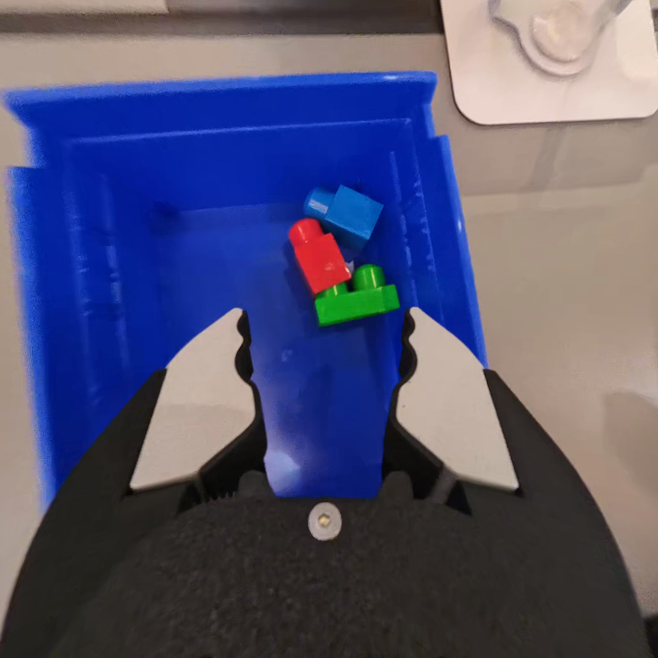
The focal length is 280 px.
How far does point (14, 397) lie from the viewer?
8.27 inches

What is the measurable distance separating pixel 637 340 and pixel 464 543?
0.36 m

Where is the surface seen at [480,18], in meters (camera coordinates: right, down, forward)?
(0.145, -0.297, 0.264)

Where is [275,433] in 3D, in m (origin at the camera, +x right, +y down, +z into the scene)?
(-0.045, 0.087, 0.230)

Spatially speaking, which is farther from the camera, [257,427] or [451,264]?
[451,264]

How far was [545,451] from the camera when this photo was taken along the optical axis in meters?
0.07

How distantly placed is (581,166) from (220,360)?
380mm

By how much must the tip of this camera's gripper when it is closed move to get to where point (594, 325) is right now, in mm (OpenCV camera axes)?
(259, 6, 125)

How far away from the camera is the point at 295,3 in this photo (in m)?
0.25

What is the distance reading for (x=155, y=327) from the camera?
0.690ft

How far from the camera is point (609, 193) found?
0.28 metres

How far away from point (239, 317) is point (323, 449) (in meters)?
0.16

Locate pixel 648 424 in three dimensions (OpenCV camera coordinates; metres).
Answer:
(0.313, 0.094, 0.270)

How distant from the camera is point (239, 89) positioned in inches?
5.48

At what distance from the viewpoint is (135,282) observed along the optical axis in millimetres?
193

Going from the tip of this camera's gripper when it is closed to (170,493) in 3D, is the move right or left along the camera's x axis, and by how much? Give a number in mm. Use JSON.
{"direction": "left", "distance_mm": 31}

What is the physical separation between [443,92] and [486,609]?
1.166 feet

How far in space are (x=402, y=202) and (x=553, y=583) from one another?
0.20 meters

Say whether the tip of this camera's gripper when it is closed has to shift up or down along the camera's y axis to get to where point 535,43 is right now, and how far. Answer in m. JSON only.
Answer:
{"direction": "up", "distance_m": 0.262}

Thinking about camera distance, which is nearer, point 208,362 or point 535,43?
point 208,362

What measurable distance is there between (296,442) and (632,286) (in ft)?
1.17

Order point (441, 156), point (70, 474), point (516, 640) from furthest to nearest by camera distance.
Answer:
point (441, 156) > point (70, 474) > point (516, 640)

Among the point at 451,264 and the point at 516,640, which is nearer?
the point at 516,640

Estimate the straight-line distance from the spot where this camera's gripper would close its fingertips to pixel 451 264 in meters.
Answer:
0.08

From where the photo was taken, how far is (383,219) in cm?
22.0

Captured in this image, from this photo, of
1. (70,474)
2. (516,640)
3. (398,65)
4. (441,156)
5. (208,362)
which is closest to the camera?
(516,640)

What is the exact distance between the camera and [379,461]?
239mm
